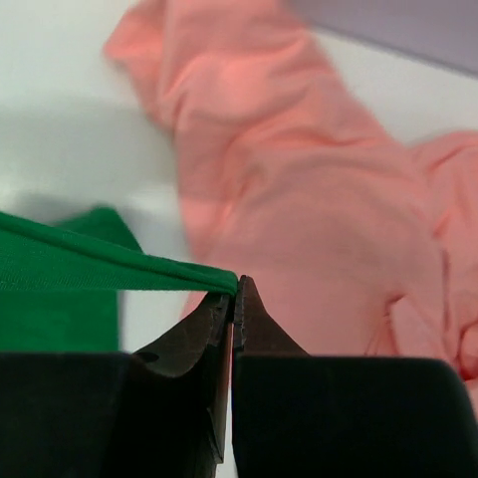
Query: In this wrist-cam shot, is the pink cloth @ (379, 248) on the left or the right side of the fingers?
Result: Right, judging by the image.
